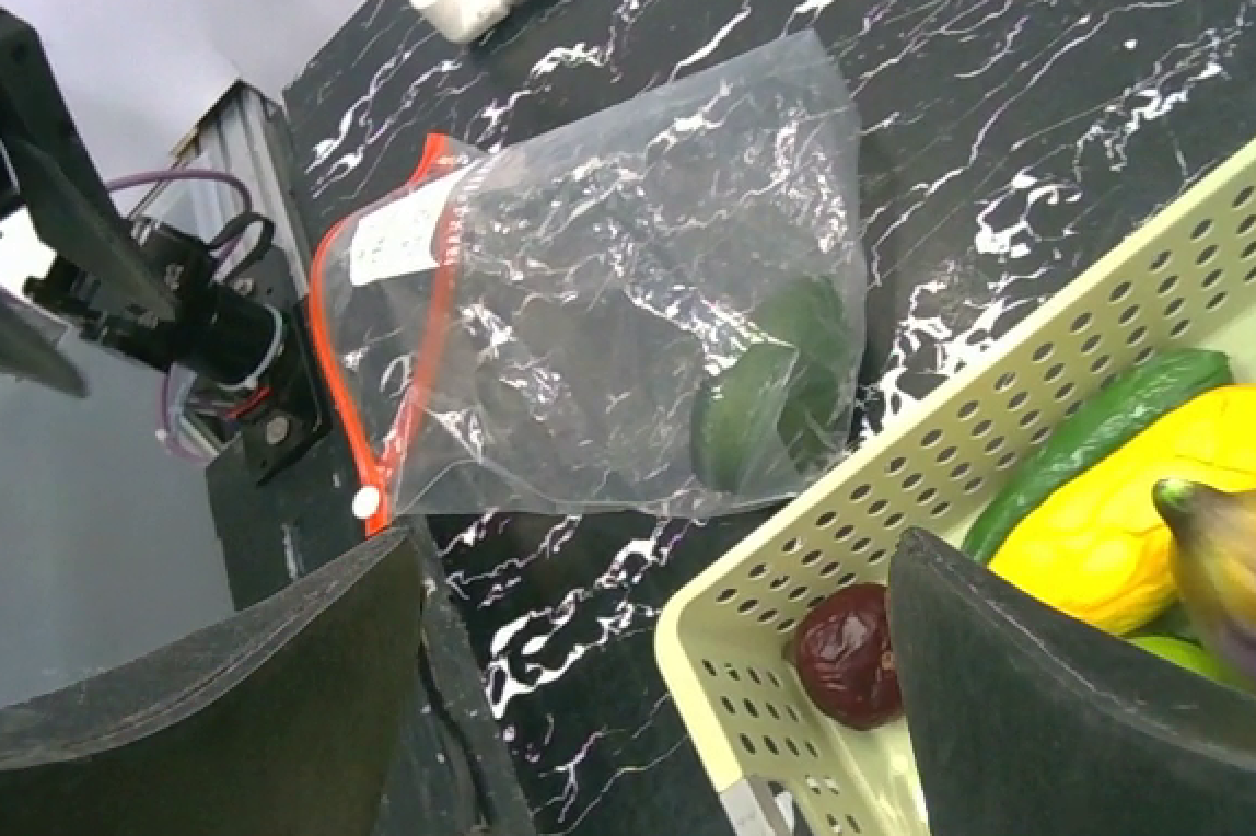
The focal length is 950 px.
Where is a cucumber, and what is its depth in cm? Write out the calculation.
Position in the image: (1182, 370)
Edge pixels: (967, 532), (1213, 350)
Size in the image = √((1213 − 967)² + (532 − 350)²) = 306 px
Real size ≈ 10.1 cm
Distance = focal length × real size ÷ size in the image = 950 × 10.1 ÷ 306 = 31.4 cm
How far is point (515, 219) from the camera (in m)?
0.416
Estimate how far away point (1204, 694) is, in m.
0.083
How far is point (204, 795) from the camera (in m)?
0.079
